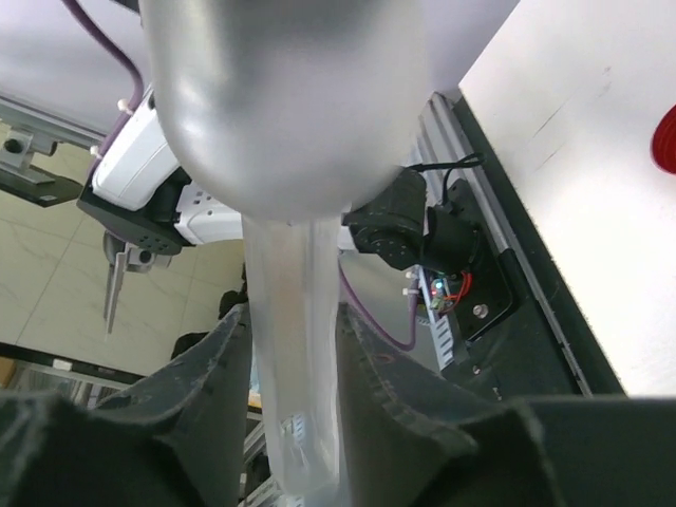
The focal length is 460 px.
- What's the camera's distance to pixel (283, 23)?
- ~7.7 centimeters
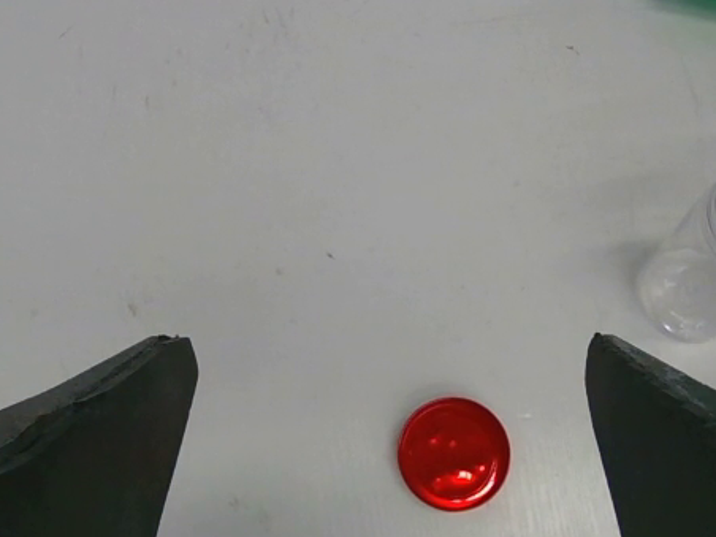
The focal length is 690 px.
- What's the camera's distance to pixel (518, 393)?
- ~40.8 centimeters
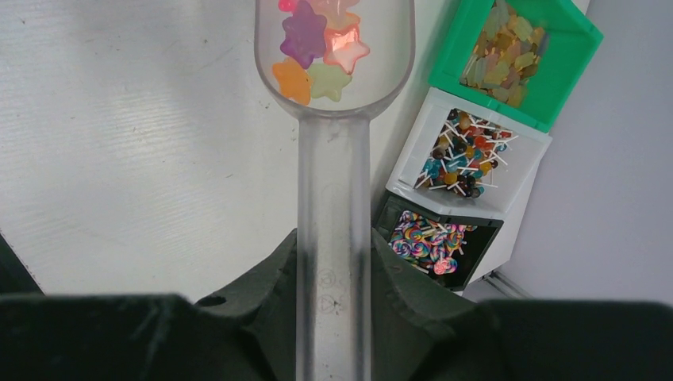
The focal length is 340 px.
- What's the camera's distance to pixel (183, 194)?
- ~30.4 centimeters
